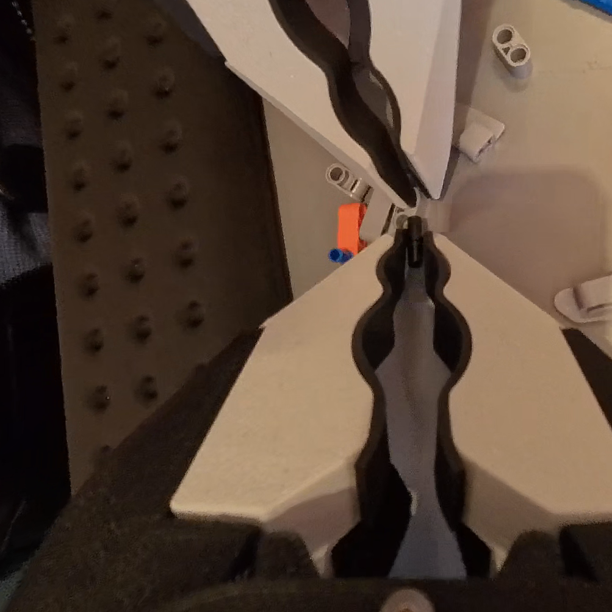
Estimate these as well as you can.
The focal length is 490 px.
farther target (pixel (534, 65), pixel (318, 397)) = pixel (534, 65)
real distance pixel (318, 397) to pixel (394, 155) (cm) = 8.9
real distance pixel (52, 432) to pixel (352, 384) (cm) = 22.0
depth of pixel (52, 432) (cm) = 26.2
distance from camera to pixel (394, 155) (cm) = 14.3
